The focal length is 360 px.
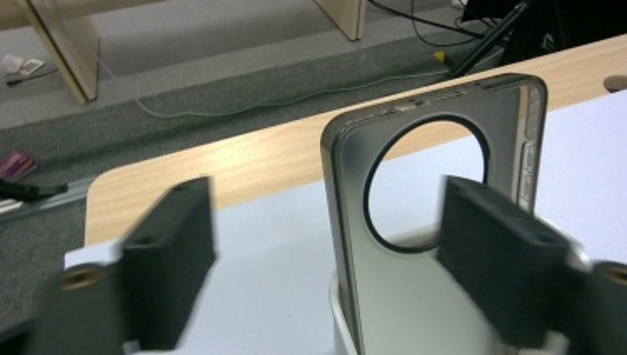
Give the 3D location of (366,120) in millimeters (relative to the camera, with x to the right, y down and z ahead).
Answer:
(15, -16, 106)

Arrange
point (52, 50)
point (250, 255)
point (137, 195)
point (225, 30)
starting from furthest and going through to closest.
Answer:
point (225, 30)
point (52, 50)
point (137, 195)
point (250, 255)

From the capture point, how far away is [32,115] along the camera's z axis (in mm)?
1430

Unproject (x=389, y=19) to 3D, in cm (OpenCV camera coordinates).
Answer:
(39.0, -81.6, 187.2)

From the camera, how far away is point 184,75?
5.237 ft

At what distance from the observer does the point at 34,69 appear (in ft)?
5.24

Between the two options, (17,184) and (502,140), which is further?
(17,184)

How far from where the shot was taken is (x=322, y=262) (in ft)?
0.80

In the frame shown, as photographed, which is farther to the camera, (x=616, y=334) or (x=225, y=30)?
(x=225, y=30)

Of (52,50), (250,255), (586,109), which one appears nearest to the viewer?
(250,255)

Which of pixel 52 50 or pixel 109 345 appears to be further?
pixel 52 50

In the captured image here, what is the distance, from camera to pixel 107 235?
0.28 meters

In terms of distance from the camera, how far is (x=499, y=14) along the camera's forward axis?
55.02 inches

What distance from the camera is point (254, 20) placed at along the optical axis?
191.6 cm

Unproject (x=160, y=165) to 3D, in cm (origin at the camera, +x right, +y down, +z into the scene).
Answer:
(-14.4, -1.1, 33.6)

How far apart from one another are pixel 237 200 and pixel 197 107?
1.25m

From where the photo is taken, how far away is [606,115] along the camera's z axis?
1.116 ft

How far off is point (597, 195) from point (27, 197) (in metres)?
1.42

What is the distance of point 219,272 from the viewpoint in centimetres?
24.1

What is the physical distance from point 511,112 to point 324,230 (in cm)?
16.0

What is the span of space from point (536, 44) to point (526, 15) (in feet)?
0.39

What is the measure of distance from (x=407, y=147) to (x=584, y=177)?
0.14 meters

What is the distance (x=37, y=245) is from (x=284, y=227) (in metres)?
1.19
